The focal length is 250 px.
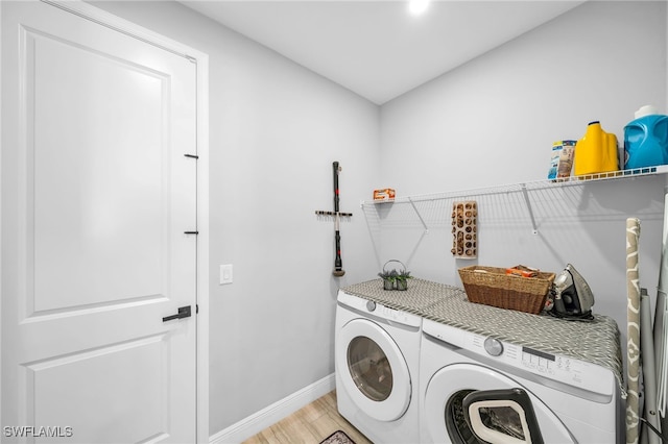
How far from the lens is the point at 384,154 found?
256 centimetres

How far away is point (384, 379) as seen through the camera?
5.25ft

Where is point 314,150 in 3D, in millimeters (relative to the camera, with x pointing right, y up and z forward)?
(-158, 585, 2070)

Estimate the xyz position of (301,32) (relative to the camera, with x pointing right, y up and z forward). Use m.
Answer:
(-0.22, 1.24, 1.66)

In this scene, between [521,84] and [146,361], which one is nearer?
[146,361]

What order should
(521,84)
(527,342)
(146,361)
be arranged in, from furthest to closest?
(521,84)
(146,361)
(527,342)

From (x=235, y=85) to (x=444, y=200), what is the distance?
174 cm

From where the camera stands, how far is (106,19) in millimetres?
1210

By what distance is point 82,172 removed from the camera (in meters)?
1.15

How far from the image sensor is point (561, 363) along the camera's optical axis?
923 millimetres

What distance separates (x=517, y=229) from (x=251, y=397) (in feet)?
6.88

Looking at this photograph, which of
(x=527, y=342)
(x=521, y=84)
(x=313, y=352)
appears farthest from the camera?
(x=313, y=352)

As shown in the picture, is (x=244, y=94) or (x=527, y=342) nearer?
(x=527, y=342)

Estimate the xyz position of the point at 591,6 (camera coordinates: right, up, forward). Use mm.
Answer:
(1435, 1202, 1411)

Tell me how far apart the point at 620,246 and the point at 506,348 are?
93cm

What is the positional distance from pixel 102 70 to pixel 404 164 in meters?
2.12

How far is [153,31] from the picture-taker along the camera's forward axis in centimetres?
135

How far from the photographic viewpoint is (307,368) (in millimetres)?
2006

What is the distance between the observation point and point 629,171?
1.13m

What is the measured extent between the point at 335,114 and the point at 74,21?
160 cm

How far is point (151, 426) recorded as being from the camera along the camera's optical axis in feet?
4.33

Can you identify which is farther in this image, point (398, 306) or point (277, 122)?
point (277, 122)

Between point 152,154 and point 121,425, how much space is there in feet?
4.46
